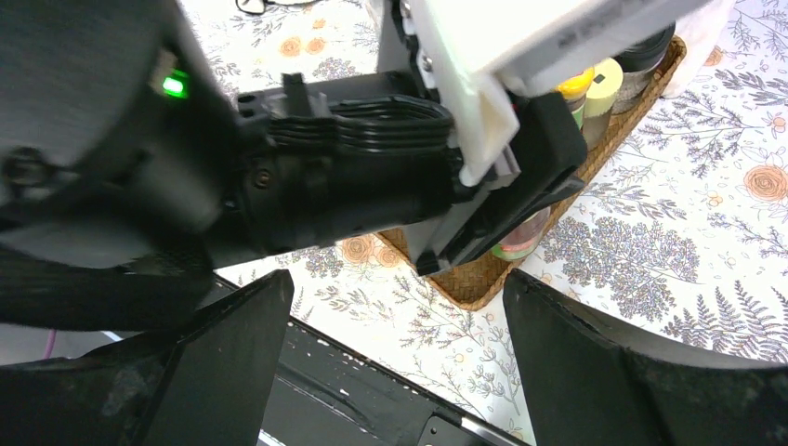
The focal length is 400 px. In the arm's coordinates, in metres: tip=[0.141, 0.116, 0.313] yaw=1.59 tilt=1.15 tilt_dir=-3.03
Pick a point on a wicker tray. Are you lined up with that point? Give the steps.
Wicker tray: at (468, 285)
Spot straight below the gripper: (459, 315)
Error right in the picture: about 0.013 m
Error up in the picture: about 0.032 m
Picture right, in the arm's axes = (cos(yaw), sin(yaw)) = (cos(1.59), sin(1.59)) = (-0.019, 1.000)
Picture up, in the arm's axes = (-sin(yaw), cos(yaw)) = (-1.000, -0.019)
Move = error right * picture right + error up * picture up = 0.013 * (-0.019, 1.000) + 0.032 * (-1.000, -0.019) = (-0.032, 0.012) m
New position = tip + move = (0.141, 0.116) + (-0.032, 0.012) = (0.109, 0.128) m
Distance to move = sqrt((-0.032)^2 + 0.012^2) = 0.034 m
Lined up (within 0.02 m)? 0.034 >= 0.02, so no
